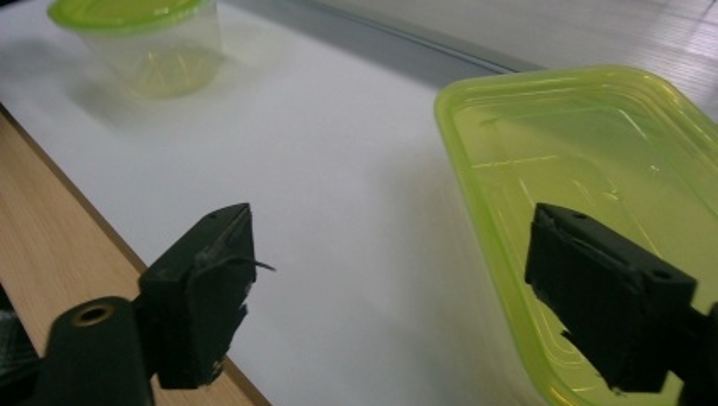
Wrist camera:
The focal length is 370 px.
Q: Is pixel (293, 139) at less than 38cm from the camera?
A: Yes
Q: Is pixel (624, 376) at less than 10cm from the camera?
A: Yes
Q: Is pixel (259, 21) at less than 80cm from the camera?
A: Yes
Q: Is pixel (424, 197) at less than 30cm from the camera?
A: Yes
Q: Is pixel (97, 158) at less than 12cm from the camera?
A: No
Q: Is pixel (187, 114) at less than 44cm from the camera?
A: Yes
